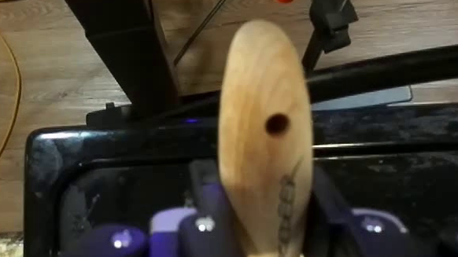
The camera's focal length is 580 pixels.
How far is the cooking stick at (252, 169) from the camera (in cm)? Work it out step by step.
Physical span ≈ 2.3 cm
Opposite edges: (219, 169), (312, 169)
Apparent span = 312 − 219 = 93 px
Depth = focal length × physical span ÷ apparent span = 580 × 2.3 ÷ 93 = 14.3 cm
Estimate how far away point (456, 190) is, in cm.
32.8
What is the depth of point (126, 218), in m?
0.347
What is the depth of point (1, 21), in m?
1.379
